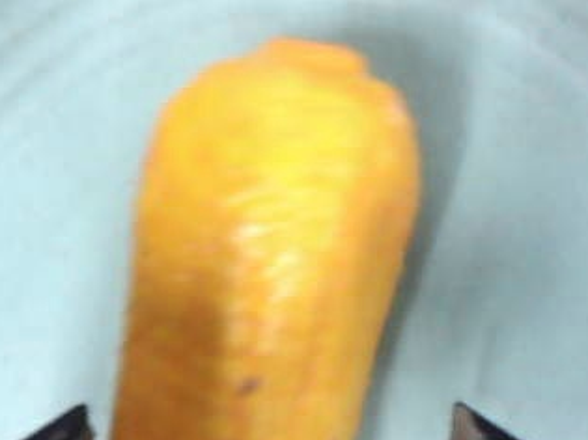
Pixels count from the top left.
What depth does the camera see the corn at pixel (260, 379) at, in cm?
11.4 centimeters
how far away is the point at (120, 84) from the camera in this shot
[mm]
153 millimeters
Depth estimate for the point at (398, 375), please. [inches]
5.9 inches
